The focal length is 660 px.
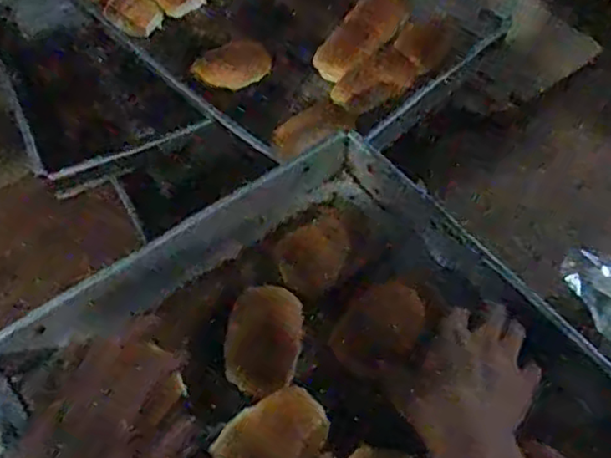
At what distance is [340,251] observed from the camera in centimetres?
61.3

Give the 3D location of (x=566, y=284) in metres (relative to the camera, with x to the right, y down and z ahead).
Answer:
(0.306, 0.065, 0.783)

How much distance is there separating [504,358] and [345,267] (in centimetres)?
16.1

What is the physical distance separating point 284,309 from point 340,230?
0.310 feet

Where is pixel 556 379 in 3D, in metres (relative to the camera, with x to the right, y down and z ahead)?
(0.188, 0.113, 0.504)

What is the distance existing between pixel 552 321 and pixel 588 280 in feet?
0.933

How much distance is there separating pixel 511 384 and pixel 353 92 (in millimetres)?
460

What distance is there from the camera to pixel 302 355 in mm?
563

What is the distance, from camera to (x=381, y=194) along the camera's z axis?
25.04 inches

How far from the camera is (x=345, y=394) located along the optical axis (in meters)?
0.535

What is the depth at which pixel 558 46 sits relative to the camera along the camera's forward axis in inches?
39.61

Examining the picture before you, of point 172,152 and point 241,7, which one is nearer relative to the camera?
point 172,152

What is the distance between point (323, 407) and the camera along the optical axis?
1.746 ft

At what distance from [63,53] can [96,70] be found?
2.03 inches

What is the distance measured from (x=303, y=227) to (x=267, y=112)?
0.256 meters

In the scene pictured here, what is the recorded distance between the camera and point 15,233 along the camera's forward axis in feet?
2.882

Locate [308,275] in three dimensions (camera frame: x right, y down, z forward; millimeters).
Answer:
(3, 42, 605)

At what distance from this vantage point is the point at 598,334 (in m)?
0.764

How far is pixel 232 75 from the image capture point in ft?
2.860
